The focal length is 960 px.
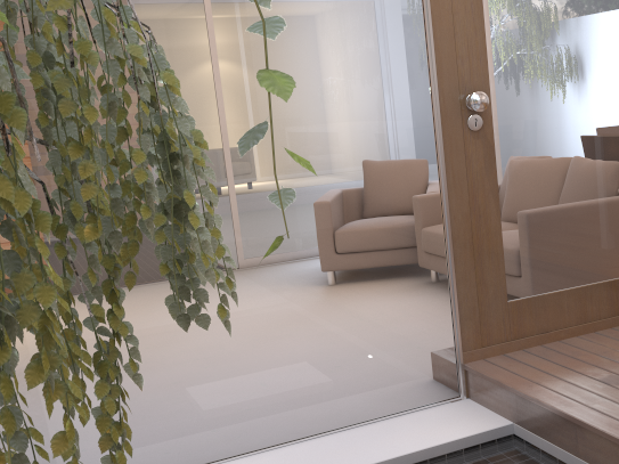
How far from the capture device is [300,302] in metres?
3.48

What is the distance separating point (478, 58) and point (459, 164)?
39 centimetres

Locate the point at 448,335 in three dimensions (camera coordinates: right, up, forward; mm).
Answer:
(502, -387, 3633)

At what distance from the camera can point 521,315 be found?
12.1 ft

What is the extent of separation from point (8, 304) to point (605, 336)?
3.14m

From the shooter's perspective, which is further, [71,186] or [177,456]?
[177,456]

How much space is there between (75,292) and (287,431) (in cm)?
80

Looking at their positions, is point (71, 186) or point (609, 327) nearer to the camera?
point (71, 186)

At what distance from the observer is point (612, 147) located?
3.75 metres

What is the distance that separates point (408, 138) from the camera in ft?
11.6

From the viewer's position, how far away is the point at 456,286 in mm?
3612

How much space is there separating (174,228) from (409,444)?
2171 millimetres

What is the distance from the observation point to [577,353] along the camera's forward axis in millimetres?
3520

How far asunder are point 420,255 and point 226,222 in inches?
26.3

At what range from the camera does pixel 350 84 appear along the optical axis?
3.45 meters

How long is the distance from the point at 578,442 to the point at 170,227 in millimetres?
1946

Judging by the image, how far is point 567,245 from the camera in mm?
3737

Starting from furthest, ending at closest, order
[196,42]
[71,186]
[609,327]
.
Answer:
[609,327] > [196,42] > [71,186]

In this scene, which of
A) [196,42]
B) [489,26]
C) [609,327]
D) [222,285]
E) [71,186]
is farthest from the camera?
[609,327]

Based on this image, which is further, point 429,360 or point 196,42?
point 429,360

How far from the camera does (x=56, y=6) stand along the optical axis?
3.46 ft

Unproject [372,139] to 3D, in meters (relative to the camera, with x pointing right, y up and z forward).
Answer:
(0.21, 0.32, 3.49)

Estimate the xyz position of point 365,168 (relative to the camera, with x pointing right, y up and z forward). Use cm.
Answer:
(19, 22, 349)
